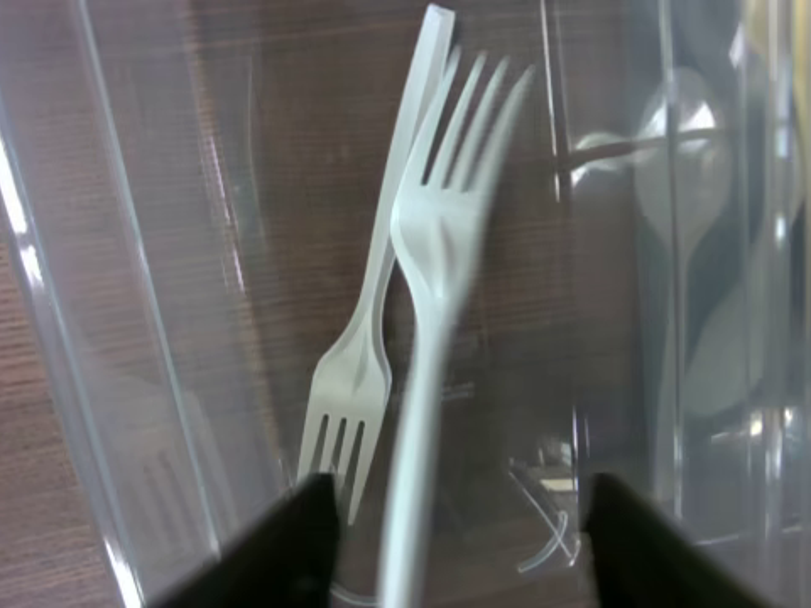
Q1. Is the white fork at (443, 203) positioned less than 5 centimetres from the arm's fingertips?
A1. no

